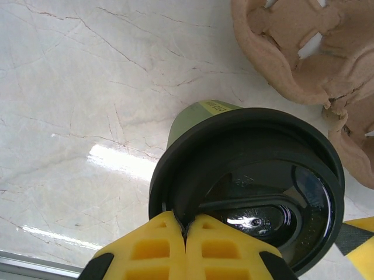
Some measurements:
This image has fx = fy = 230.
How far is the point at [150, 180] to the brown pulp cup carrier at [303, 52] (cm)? 17.2
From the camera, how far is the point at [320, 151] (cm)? 9.7
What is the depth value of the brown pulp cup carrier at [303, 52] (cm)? 18.6
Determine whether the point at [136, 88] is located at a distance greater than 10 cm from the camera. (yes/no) Yes
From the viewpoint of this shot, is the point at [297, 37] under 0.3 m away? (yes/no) Yes
